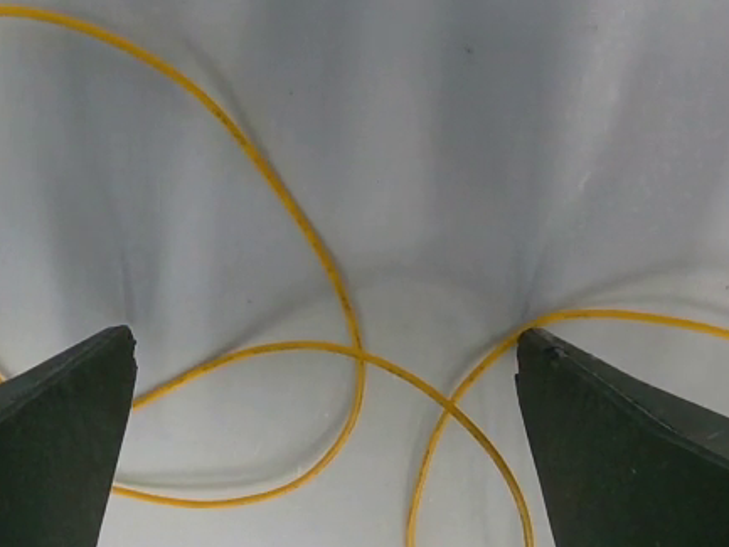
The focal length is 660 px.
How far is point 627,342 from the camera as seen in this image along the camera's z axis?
0.15 metres

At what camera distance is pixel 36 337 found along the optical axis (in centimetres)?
15.7

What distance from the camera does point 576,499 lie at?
0.12 meters

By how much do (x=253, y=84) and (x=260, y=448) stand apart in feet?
0.30

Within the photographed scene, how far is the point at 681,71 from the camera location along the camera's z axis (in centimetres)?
12.9

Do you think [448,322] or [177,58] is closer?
[177,58]

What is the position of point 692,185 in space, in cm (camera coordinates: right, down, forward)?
(6.8, -1.8, 13.9)

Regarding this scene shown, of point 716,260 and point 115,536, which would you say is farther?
point 115,536

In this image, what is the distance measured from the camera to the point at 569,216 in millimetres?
142

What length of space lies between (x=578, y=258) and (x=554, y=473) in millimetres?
47

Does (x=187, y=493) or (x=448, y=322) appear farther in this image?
(x=187, y=493)

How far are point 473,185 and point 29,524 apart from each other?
0.334ft

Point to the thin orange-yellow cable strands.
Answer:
(359, 354)

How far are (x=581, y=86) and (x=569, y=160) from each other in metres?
0.01

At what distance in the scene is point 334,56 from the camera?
0.13 metres

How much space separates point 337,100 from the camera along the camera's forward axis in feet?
0.43

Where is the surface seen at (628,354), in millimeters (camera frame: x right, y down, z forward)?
(61, 19, 156)

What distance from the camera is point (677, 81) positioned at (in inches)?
5.13
